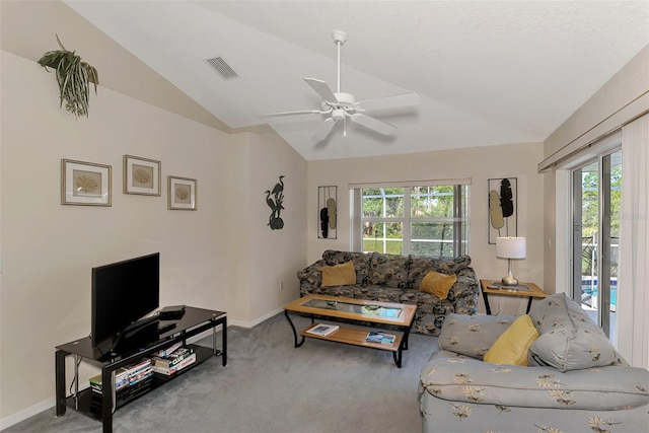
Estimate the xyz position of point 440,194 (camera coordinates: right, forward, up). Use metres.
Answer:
(1.80, 5.09, 0.35)

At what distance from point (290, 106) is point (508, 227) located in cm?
340

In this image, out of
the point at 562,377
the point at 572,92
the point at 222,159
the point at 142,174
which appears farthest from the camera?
the point at 222,159

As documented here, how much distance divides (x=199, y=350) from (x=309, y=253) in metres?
2.86

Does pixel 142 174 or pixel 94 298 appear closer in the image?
pixel 94 298

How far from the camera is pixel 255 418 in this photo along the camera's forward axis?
237cm

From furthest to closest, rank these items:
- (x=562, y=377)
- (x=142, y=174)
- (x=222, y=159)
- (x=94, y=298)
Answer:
1. (x=222, y=159)
2. (x=142, y=174)
3. (x=94, y=298)
4. (x=562, y=377)

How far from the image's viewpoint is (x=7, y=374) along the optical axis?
91.2 inches

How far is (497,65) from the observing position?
2.47 metres

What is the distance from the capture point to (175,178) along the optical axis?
3.69 meters

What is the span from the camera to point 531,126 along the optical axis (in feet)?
12.7

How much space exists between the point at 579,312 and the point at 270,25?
312 centimetres

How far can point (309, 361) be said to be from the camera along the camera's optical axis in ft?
10.8

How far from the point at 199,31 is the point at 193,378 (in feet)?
10.6

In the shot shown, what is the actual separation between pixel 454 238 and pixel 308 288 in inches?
92.2

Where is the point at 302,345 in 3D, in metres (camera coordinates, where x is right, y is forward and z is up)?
(-0.24, 3.68, -1.45)

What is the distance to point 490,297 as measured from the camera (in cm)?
458

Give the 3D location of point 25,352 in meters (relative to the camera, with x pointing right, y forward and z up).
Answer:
(-2.20, 2.41, -1.00)

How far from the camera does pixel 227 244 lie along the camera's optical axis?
442 cm

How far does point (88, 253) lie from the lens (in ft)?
9.25

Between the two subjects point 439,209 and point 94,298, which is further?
point 439,209

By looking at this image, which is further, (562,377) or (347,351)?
(347,351)

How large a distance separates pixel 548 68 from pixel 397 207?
318 centimetres
